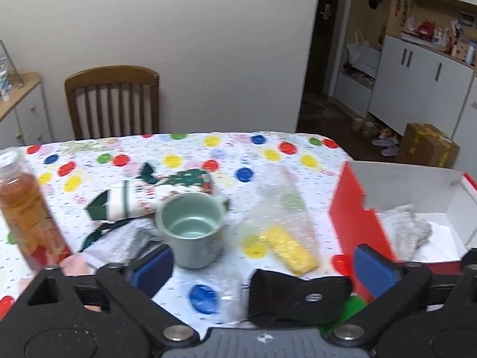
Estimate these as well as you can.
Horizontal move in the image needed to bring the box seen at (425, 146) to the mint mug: left.
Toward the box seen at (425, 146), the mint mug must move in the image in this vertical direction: up.
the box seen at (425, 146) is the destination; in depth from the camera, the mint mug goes farther
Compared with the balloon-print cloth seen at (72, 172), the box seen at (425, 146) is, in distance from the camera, farther.
